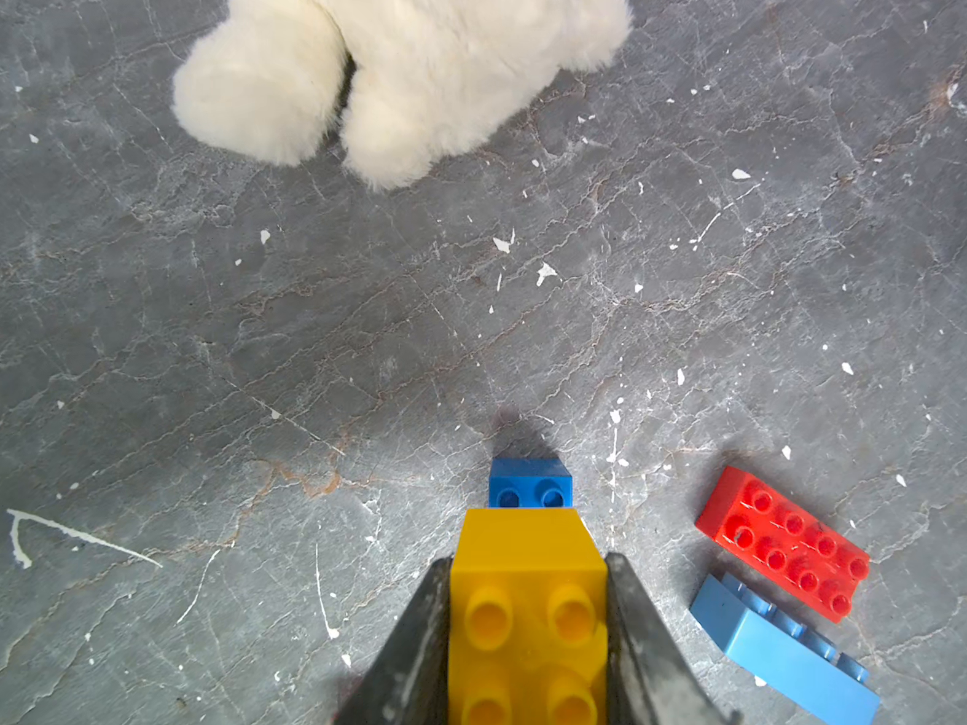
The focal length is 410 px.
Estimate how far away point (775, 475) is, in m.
0.201
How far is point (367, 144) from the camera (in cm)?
17.4
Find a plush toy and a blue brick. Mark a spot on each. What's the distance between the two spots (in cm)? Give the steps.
Plush toy: at (454, 62), depth ~ 14.9 cm
Blue brick: at (761, 638), depth ~ 16.4 cm
Offset in the image plane ~ 23.7 cm
Depth offset = 16.4 - 14.9 = 1.5 cm
Total distance = sqrt(offset in the image plane**2 + depth offset**2) = sqrt(23.7**2 + 1.5**2) = 23.7 cm
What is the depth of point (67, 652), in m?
0.177
